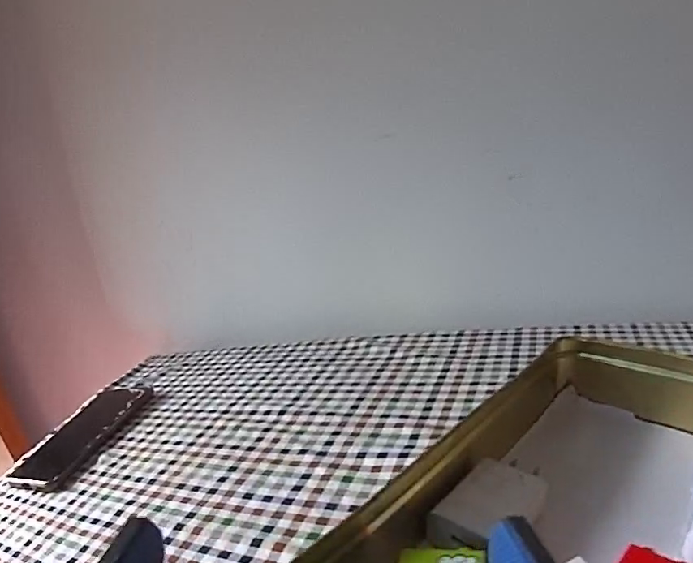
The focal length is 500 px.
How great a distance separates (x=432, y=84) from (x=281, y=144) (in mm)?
158

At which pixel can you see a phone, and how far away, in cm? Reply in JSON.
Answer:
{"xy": [83, 440], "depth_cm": 37.8}

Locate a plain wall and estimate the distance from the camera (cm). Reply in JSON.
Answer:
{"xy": [420, 122], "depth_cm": 43.7}

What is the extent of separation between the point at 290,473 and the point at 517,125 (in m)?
0.339

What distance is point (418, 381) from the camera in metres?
0.380

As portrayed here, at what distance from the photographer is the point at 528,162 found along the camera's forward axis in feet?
1.367

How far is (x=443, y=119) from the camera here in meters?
0.430

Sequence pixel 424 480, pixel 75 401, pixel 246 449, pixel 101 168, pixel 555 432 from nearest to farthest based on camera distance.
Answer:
pixel 424 480, pixel 555 432, pixel 246 449, pixel 101 168, pixel 75 401

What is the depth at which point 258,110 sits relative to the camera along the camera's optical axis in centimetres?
48.3

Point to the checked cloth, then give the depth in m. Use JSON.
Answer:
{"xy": [258, 455], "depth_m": 0.320}

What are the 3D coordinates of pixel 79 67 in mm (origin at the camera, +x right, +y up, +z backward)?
(-323, 290, -531)

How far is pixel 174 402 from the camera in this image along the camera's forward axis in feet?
1.418

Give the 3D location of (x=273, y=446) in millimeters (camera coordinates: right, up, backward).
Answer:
(-50, -112, -327)

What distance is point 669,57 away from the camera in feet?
1.119

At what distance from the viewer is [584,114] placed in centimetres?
38.6

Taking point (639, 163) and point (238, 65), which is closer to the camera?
point (639, 163)

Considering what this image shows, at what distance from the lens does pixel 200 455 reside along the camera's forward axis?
331 mm

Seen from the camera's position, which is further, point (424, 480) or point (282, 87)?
point (282, 87)

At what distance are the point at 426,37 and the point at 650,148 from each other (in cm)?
21.5

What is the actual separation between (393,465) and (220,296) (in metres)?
0.344

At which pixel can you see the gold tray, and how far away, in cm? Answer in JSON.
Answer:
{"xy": [501, 406], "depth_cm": 25.1}
